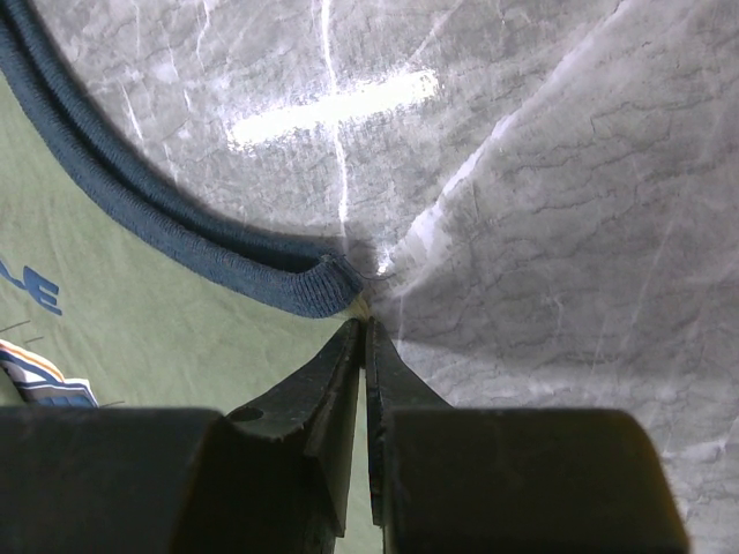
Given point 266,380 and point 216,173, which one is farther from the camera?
point 266,380

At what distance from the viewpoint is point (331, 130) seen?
0.432ft

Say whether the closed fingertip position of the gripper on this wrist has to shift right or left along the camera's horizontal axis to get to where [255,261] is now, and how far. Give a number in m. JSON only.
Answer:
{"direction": "left", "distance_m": 0.038}

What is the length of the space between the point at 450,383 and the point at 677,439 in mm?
69

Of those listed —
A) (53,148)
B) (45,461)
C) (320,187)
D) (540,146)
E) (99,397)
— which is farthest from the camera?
(99,397)

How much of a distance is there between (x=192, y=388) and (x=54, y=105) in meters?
0.122

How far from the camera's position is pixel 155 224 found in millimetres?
163

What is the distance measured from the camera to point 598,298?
0.126 m

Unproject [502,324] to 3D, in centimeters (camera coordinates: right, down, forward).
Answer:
(3.8, 1.5, 13.9)

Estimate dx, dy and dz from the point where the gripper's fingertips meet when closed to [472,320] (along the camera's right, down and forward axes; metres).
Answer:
(0.035, -0.004, -0.007)

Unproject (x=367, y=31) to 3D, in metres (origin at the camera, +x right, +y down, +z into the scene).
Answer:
(-0.003, -0.063, 0.117)

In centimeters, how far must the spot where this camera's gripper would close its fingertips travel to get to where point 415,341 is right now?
1.8

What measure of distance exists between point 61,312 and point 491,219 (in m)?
0.196

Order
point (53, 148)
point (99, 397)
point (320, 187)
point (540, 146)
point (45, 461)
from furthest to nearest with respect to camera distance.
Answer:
1. point (99, 397)
2. point (53, 148)
3. point (320, 187)
4. point (540, 146)
5. point (45, 461)

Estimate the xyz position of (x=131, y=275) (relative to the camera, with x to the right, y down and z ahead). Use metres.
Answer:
(-0.100, 0.000, 0.183)

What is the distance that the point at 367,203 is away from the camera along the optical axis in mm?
137

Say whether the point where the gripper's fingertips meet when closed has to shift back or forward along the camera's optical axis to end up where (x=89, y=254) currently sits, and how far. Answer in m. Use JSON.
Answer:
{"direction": "forward", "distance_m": 0.035}

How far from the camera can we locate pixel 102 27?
0.466ft

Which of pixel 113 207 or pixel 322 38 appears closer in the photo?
pixel 322 38

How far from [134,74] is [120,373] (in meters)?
0.136

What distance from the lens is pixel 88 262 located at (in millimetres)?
186

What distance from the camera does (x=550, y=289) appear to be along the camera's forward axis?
12.9 cm

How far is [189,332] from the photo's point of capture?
0.186 m

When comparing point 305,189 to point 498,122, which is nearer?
point 498,122

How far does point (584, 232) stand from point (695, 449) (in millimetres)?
77

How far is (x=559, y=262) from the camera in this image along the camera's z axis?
125 mm
